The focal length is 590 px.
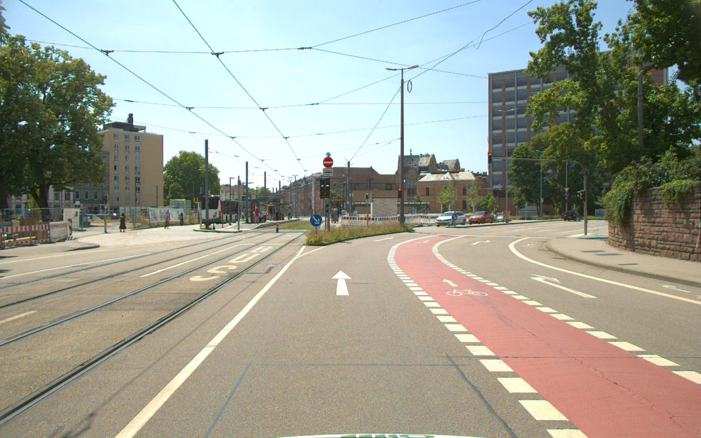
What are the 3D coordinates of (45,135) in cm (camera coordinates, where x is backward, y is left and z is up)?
(-6542, 3443, 840)

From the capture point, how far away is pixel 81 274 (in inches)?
622

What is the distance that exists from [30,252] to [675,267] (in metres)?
25.3

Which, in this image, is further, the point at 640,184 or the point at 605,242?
the point at 605,242

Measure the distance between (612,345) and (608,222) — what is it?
70.5ft

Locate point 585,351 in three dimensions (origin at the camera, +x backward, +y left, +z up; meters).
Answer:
(-6.90, -2.68, -1.52)

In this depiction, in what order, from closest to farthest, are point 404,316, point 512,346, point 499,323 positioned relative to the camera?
point 512,346 < point 499,323 < point 404,316

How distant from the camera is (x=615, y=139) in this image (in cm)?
3586

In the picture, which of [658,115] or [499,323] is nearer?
[499,323]

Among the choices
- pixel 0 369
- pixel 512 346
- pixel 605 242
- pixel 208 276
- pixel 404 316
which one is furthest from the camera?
pixel 605 242

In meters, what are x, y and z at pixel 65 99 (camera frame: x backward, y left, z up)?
(-72.47, 35.78, 13.61)

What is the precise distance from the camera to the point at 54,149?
220ft

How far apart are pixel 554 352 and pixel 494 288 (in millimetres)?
5882

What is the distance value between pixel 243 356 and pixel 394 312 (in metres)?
3.53

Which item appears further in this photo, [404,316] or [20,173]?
[20,173]

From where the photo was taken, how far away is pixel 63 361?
20.8 feet

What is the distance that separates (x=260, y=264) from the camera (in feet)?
59.9

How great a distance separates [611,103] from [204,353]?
33.8 m

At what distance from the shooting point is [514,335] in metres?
7.80

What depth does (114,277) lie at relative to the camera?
14.9m

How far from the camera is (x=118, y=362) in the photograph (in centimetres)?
628

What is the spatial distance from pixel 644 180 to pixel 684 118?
15.2 metres

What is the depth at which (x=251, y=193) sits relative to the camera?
79.6 metres
